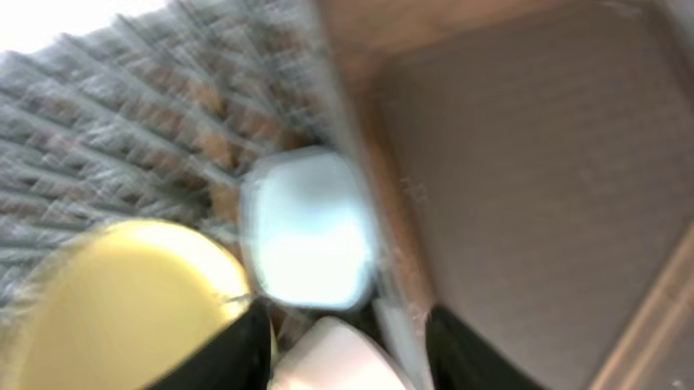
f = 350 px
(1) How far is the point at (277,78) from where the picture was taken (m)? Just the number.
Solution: 0.355
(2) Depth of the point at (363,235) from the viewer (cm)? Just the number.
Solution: 22.2
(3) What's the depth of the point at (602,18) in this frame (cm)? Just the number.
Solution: 34.6
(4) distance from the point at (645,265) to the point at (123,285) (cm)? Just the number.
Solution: 40.7
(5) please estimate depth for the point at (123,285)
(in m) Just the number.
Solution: 0.219
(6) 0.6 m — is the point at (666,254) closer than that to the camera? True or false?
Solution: true
